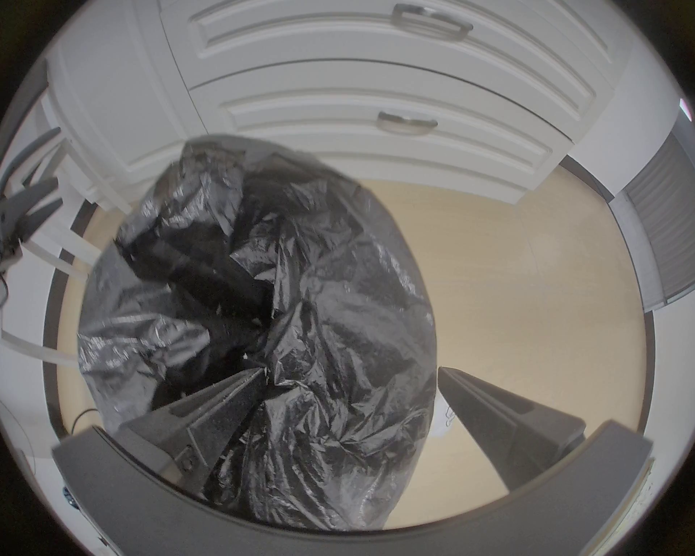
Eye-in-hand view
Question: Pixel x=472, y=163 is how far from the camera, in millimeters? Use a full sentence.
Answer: The distance from the camera to pixel x=472, y=163 is 332 mm.

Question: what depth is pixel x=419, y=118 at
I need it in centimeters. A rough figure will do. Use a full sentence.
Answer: In camera coordinates, pixel x=419, y=118 has a depth of 26 cm.

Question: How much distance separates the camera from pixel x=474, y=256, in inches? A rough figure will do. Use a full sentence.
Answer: The distance between the lens and pixel x=474, y=256 is 14 in.

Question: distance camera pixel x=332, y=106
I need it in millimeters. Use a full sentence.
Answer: The z-distance from the camera to pixel x=332, y=106 is 254 mm.

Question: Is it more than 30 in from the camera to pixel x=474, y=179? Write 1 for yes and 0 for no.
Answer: 0

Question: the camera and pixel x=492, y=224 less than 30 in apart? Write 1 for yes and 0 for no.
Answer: 1

